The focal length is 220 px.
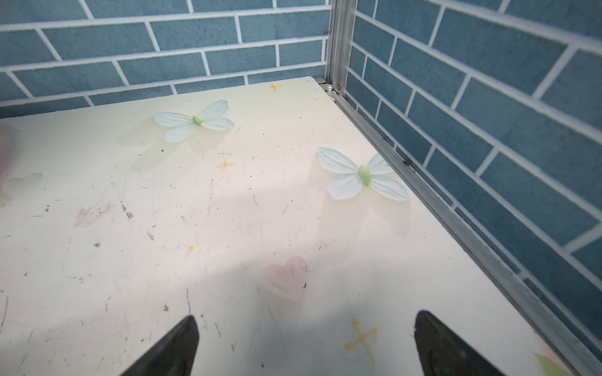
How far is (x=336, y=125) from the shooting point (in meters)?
0.32

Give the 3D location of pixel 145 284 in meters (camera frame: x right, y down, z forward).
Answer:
(-0.120, 0.071, 0.168)

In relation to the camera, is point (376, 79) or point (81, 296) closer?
point (81, 296)

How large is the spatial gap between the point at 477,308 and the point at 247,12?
1.491ft

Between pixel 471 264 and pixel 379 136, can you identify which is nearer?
pixel 471 264

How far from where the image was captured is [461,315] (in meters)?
0.16

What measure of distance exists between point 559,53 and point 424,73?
12.8 centimetres

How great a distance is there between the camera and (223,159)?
0.875ft

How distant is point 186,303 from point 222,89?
0.33 metres

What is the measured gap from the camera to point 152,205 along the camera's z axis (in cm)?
21.9

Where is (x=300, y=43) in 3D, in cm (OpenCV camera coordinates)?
(0.0, -24.8, 41.6)

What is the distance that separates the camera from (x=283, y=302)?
0.529ft

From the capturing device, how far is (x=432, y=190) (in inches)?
12.09

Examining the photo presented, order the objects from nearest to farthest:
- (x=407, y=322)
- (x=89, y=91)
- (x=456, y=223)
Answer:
(x=407, y=322), (x=456, y=223), (x=89, y=91)

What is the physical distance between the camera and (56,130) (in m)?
0.30

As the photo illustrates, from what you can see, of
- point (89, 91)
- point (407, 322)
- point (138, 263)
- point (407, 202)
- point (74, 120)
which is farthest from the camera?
point (89, 91)

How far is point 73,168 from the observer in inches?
9.95

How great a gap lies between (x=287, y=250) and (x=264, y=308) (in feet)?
0.15

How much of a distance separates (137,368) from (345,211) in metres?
0.18

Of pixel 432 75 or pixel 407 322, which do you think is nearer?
pixel 407 322

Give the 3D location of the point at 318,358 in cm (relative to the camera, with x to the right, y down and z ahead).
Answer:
(1.1, 10.5, 13.9)

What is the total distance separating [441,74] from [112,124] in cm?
42.9

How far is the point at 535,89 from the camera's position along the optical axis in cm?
18.2
